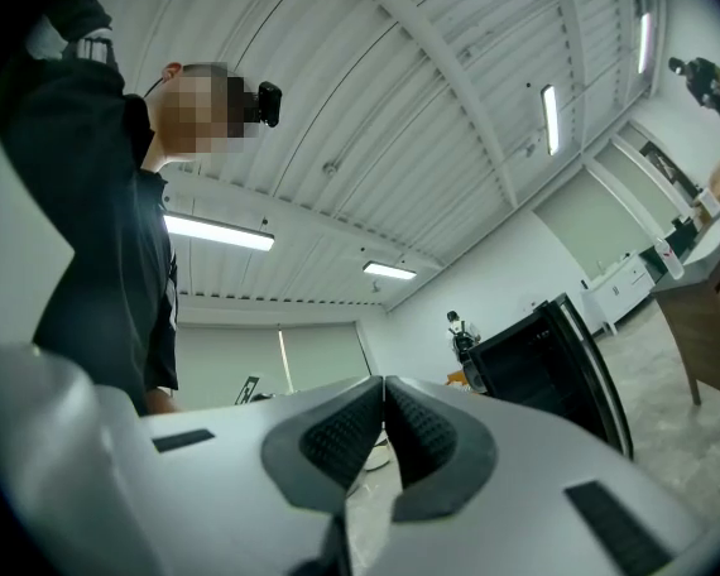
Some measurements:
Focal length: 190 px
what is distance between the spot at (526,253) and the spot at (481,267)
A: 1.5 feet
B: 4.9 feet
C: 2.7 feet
C
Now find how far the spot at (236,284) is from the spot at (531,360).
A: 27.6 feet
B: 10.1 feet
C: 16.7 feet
B
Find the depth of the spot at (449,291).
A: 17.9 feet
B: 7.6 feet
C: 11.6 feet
C
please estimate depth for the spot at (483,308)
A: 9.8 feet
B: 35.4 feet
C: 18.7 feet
A
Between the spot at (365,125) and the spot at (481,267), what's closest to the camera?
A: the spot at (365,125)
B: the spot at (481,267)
A
